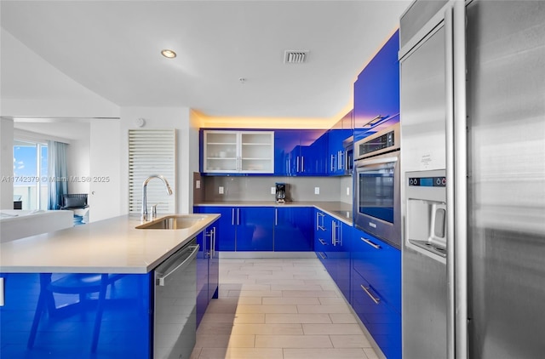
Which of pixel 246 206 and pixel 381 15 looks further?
pixel 246 206

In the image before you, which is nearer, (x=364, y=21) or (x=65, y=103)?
(x=364, y=21)

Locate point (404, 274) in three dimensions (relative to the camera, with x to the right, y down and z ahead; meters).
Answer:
(0.59, 0.43, 1.10)

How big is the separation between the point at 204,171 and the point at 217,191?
0.53 meters

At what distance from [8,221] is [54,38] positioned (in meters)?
2.52

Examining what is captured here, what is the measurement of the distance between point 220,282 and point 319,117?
292cm

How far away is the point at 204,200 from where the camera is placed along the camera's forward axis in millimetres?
4395

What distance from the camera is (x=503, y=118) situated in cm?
62

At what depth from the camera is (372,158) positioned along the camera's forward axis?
1.68m

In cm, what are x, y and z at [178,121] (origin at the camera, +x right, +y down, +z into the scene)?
(-138, -85, 360)

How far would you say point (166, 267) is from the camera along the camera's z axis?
1.21 m

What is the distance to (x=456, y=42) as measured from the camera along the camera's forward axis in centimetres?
73

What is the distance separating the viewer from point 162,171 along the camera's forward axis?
3574 mm

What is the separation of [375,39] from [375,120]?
684 millimetres

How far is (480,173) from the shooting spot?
0.69 m

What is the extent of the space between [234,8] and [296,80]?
1156 millimetres

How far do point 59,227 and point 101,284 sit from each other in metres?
3.87

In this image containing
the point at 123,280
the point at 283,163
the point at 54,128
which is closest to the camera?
the point at 123,280

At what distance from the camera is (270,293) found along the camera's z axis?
108 inches

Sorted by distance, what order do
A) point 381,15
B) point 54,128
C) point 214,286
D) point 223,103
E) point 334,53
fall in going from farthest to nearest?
1. point 54,128
2. point 223,103
3. point 214,286
4. point 334,53
5. point 381,15

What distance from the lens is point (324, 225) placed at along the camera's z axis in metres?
3.28

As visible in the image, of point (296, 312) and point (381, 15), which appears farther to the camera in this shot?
point (296, 312)

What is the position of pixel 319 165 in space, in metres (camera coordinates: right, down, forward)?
(0.80, -0.24, 4.18)
